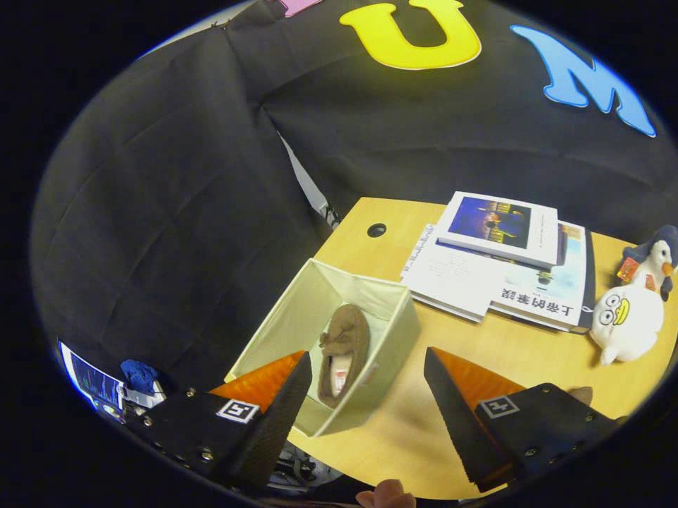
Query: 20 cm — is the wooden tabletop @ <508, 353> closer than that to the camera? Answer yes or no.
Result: no
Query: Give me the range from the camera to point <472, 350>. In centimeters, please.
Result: 31.6 cm
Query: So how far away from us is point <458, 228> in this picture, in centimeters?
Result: 39.2 cm
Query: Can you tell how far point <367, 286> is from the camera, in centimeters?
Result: 34.0 cm
